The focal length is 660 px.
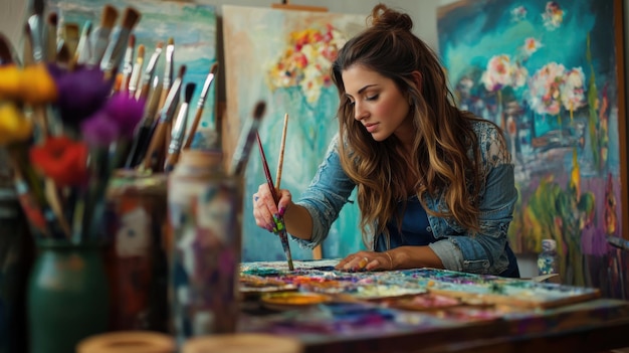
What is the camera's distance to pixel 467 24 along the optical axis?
11.6 ft

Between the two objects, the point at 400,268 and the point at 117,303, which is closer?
the point at 117,303

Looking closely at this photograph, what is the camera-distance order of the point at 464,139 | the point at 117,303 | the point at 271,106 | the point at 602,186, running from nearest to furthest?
the point at 117,303 → the point at 464,139 → the point at 602,186 → the point at 271,106

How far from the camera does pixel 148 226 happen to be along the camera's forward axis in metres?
0.87

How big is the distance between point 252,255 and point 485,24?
1700 mm

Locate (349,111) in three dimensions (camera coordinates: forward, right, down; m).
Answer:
(2.19, 0.11, -0.22)

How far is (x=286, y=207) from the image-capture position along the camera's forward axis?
6.01 feet

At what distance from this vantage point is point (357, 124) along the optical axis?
7.06ft

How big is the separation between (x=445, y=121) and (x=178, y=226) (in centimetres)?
139

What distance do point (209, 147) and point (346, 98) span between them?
60 centimetres

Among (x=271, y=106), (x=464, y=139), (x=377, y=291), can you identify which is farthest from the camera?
(x=271, y=106)

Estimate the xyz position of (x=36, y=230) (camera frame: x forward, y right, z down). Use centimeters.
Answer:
(76, -32, 6)

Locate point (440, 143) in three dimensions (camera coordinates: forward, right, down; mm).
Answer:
(1980, 379, -100)

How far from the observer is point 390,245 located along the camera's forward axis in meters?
2.07

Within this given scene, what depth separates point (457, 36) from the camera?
3631 mm

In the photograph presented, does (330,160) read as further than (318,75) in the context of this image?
No

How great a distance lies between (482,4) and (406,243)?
6.13 feet

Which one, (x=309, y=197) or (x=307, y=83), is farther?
(x=307, y=83)

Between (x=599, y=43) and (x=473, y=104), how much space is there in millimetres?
835

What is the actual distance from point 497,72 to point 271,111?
1.19 meters

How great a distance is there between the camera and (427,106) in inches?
80.0

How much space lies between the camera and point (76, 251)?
2.46 feet

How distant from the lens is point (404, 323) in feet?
2.82
